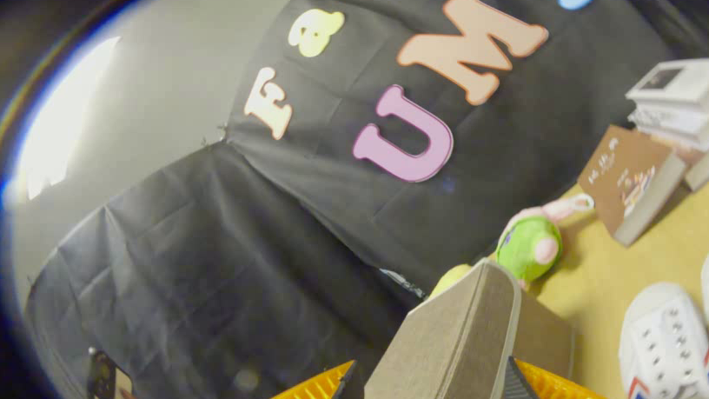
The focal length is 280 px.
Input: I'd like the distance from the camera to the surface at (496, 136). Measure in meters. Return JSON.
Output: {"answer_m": 0.735}
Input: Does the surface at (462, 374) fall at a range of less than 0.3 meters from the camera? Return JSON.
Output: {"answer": true}
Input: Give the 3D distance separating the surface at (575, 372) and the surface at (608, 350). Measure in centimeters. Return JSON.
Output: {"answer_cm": 5.3}
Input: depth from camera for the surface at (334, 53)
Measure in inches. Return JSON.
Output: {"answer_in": 36.0}
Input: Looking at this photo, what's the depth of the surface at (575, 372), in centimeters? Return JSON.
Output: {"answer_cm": 19.5}
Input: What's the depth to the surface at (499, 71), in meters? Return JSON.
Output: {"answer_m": 0.652}
